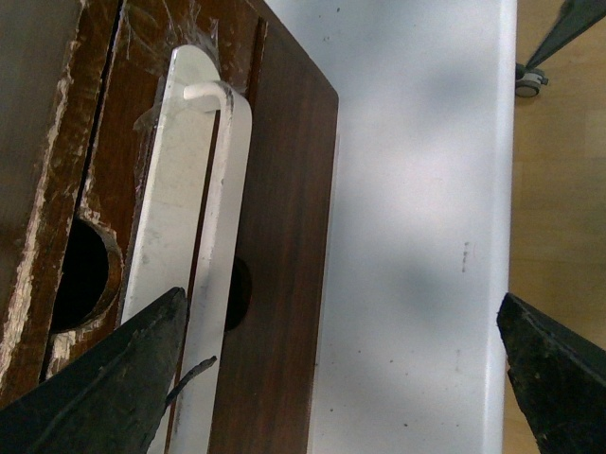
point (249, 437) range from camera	207 mm
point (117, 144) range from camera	142 mm
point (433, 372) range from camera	244 mm
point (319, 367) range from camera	283 mm
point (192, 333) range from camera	132 mm
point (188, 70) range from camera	167 mm
